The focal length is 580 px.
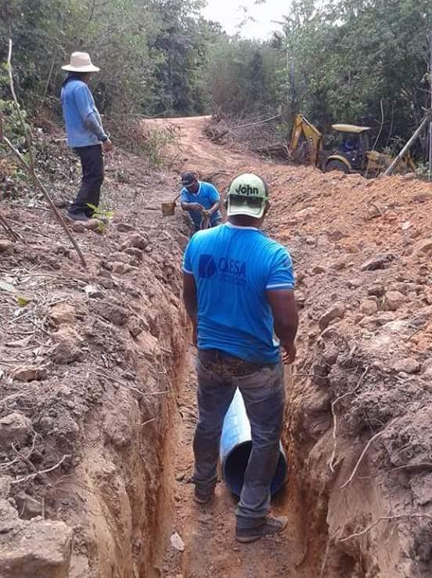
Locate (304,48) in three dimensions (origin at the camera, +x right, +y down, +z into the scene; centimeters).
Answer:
(303, -822, 1986)

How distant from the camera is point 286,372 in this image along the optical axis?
5.66 m

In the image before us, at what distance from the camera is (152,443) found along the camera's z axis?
434cm

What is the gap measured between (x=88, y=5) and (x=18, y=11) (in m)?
3.38

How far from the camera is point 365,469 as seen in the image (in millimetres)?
3217

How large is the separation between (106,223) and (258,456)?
4.33 m

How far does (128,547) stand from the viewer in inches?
125

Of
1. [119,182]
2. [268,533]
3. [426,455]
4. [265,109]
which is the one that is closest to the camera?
[426,455]

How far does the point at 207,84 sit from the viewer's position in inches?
1009

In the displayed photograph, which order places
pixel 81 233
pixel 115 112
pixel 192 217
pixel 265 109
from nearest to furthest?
pixel 81 233
pixel 192 217
pixel 115 112
pixel 265 109

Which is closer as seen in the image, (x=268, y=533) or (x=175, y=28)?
(x=268, y=533)

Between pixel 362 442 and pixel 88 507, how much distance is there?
1.59 m

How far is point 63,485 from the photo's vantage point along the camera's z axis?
2756mm

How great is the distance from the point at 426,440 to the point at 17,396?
208cm

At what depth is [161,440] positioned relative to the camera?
477cm

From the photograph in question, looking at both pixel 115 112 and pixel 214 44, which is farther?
pixel 214 44

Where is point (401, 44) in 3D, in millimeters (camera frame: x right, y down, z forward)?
(5232, -6884, 16375)

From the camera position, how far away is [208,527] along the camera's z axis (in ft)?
14.4

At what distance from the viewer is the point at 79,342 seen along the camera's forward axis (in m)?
3.85

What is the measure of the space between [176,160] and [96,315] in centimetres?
1312

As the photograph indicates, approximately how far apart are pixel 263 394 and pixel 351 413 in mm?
639

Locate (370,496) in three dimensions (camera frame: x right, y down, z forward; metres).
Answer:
(0.81, 1.09, 3.07)

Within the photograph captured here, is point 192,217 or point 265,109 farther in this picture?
point 265,109
